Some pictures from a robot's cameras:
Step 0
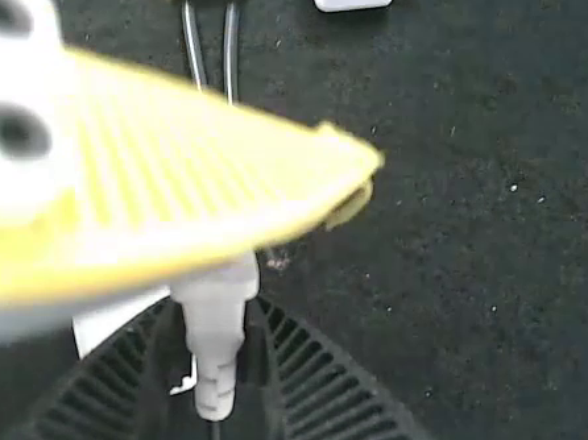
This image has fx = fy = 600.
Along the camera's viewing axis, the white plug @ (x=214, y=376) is 12.3 centimeters out.
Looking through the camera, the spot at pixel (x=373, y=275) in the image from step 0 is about 19.7 centimeters away.
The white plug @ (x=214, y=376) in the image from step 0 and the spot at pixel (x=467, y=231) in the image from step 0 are 11.8 centimeters apart.
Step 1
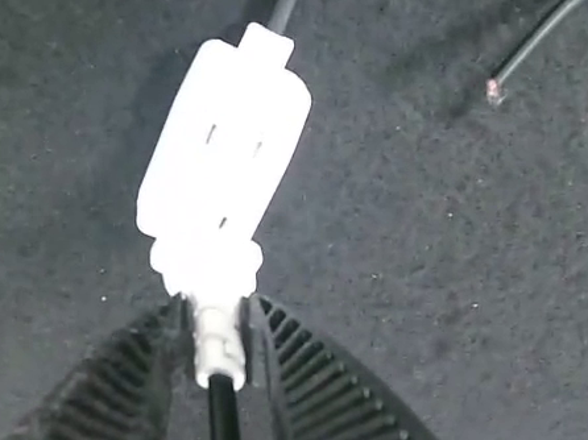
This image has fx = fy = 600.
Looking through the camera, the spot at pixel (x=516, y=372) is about 21.8 centimeters away.
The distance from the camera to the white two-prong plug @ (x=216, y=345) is 12.2 centimeters.
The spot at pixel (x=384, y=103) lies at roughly 16.2 centimeters from the camera.
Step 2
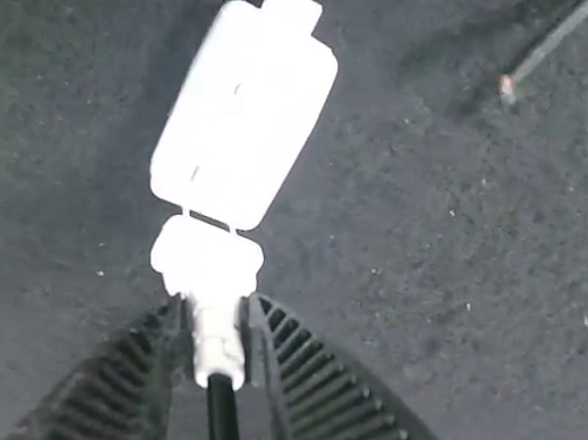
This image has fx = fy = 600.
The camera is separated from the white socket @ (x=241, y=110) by 14.3 centimeters.
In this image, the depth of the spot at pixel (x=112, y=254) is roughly 17.2 centimeters.
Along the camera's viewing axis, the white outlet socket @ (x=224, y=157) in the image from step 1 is 14.0 centimeters out.
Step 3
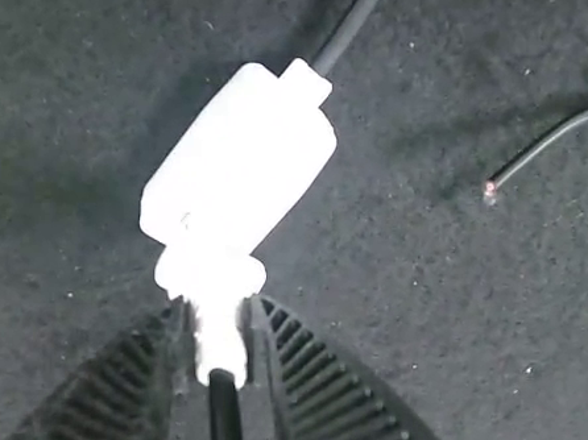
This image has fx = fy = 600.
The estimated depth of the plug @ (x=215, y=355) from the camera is 12.1 centimeters.
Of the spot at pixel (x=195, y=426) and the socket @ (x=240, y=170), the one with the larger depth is the spot at pixel (x=195, y=426).
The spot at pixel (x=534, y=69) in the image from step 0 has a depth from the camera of 23.1 centimeters.
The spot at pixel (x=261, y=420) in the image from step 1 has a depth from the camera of 21.0 centimeters.
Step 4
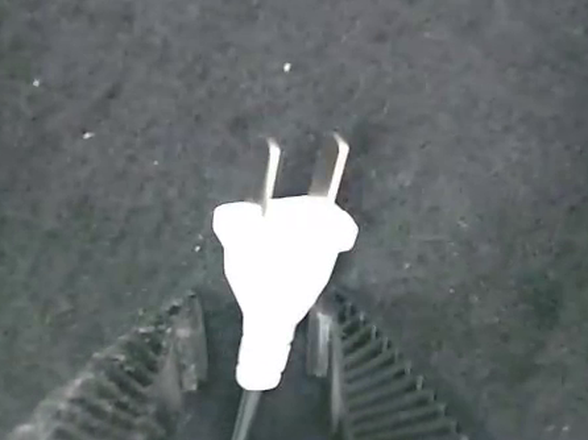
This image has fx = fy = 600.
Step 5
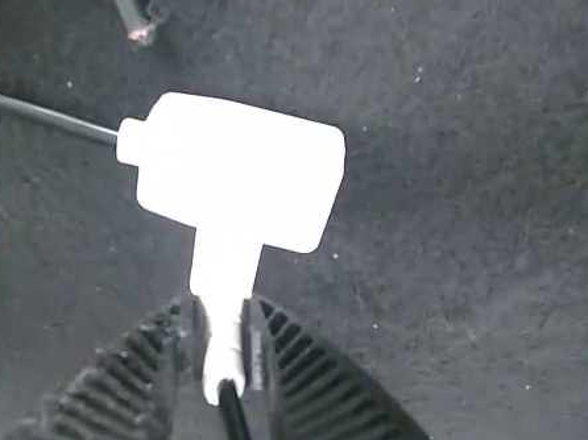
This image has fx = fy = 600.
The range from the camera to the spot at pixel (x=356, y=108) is 15.6 centimeters.
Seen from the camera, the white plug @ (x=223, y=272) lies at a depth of 14.5 centimeters.
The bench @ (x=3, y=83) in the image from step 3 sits 14.0 centimeters from the camera.
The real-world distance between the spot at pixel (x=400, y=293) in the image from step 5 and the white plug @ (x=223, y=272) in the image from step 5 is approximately 6.8 centimeters.
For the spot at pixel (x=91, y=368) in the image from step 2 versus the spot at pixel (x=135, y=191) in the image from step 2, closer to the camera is the spot at pixel (x=91, y=368) in the image from step 2.
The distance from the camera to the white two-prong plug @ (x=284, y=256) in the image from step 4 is 11.2 centimeters.
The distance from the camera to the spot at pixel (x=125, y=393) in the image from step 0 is 9.6 centimeters.
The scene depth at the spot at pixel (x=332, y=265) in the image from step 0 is 19.4 centimeters.
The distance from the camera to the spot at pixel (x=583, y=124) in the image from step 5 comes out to 15.8 centimeters.
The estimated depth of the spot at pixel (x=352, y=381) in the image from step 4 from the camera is 9.9 centimeters.
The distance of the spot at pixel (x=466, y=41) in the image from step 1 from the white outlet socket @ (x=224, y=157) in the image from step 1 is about 7.0 centimeters.
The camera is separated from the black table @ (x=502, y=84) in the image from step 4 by 11.6 centimeters.
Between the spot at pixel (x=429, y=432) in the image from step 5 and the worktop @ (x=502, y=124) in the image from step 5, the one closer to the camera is the worktop @ (x=502, y=124) in the image from step 5.
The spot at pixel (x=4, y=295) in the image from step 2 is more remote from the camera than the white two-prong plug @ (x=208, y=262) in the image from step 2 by 3.4 centimeters.
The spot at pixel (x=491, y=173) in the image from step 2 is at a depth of 17.7 centimeters.
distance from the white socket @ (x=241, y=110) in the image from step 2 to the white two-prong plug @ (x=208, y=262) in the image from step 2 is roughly 3.7 centimeters
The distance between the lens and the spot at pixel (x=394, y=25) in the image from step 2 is 15.3 centimeters.
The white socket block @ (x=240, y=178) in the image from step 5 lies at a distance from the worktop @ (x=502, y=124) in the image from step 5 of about 6.9 centimeters.
